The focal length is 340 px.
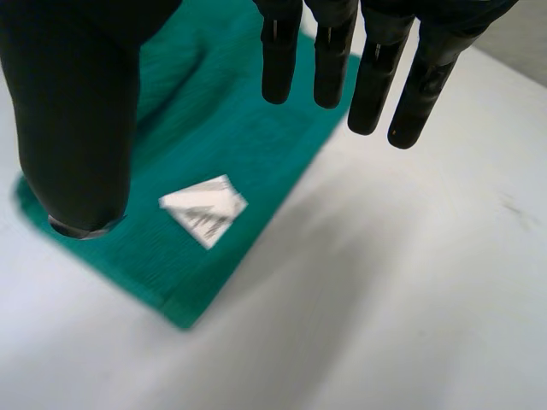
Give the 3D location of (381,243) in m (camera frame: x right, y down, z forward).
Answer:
(0.084, 0.031, 0.255)

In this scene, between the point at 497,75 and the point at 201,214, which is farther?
the point at 497,75

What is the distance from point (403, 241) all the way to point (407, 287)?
1.58 inches

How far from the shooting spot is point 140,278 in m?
0.198

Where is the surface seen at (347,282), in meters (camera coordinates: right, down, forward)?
(0.052, 0.054, 0.226)

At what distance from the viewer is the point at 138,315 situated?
184 millimetres

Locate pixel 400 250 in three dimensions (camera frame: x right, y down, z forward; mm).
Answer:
(98, 37, 255)

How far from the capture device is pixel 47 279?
0.185 meters

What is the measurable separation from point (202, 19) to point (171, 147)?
22.2 cm

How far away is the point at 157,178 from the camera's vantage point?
0.801ft

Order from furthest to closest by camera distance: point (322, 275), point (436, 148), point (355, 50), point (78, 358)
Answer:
point (355, 50)
point (436, 148)
point (322, 275)
point (78, 358)

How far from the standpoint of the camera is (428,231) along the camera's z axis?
274mm

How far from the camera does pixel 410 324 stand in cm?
21.8

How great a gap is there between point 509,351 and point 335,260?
129 millimetres

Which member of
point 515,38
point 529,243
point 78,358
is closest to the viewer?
point 78,358

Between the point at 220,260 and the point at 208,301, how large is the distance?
0.090ft

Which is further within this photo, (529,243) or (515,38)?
(515,38)

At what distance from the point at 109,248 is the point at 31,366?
0.070 m

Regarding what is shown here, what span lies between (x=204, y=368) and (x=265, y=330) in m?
0.039

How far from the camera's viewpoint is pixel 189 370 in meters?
0.172

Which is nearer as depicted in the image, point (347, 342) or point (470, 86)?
point (347, 342)

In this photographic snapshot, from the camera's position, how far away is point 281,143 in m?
0.302

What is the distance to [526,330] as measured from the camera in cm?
23.6
